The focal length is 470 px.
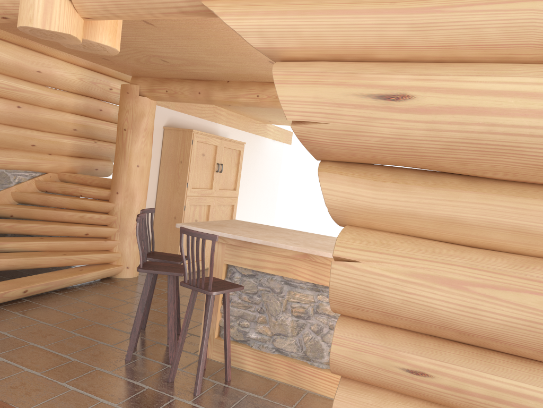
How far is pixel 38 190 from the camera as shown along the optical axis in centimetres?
732

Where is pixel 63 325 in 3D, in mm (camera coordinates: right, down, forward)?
(-2175, 1275, 4927)

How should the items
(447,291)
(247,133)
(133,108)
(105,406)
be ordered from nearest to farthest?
(447,291)
(105,406)
(133,108)
(247,133)

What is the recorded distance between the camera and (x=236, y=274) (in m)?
4.51

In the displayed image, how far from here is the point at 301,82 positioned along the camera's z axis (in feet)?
7.64

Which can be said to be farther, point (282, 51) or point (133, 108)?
point (133, 108)

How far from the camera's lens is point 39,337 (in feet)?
15.0

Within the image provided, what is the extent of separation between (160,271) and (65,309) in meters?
1.93

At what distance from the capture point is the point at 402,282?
2150 mm

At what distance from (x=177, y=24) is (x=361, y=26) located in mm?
2322

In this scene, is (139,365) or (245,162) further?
(245,162)

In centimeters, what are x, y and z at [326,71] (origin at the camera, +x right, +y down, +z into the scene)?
(27, -65, 232)

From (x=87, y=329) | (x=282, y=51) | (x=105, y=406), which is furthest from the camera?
(x=87, y=329)

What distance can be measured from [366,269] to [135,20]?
3212 mm

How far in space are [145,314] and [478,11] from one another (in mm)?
4312

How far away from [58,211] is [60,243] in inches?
22.7

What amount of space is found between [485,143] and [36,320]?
4.76 metres

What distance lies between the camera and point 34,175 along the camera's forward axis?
7.28 metres

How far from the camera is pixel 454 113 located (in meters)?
2.02

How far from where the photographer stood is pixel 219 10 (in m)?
2.63

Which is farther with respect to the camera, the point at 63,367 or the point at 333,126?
the point at 63,367

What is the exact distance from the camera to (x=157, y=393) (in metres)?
3.75

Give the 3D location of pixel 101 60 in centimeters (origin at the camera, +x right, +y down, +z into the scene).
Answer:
(-223, -187, 614)
